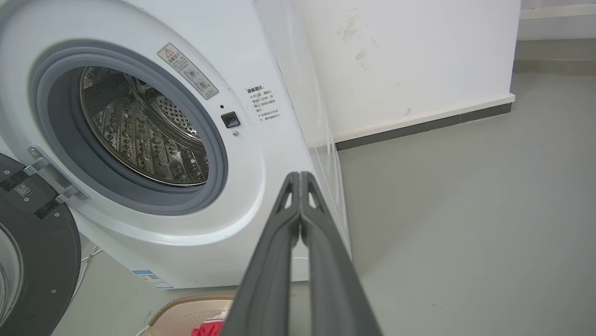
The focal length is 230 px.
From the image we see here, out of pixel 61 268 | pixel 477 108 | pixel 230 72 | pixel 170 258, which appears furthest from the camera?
pixel 477 108

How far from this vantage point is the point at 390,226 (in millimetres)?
665

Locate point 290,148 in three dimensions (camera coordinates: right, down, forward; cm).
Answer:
(-0.8, -2.6, 34.0)

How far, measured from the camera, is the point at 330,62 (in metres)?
0.83

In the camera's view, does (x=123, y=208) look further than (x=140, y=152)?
No

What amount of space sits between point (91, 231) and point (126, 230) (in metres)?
0.09

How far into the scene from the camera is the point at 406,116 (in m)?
0.92

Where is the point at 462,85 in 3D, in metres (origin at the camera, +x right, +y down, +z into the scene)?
(0.605, -0.292, 0.820)

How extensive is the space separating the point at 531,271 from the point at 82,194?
97.6 centimetres

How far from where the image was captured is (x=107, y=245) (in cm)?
56.7

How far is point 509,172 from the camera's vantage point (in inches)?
26.19

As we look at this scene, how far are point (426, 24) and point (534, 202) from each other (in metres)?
0.60

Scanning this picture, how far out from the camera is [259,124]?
321 millimetres

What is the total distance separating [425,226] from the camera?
0.63 metres

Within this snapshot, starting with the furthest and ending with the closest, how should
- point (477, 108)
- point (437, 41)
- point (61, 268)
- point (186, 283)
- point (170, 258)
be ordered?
1. point (477, 108)
2. point (437, 41)
3. point (186, 283)
4. point (170, 258)
5. point (61, 268)

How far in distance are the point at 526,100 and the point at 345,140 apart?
2.405 ft

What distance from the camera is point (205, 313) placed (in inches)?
20.59

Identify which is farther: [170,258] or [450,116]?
[450,116]

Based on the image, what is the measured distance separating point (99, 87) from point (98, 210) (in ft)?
0.95

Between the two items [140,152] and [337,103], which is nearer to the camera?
[140,152]

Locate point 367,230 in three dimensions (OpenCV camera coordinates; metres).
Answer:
(0.212, 0.193, 0.682)

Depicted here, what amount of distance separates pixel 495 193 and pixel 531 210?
0.09 meters

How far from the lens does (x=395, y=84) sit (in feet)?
2.78
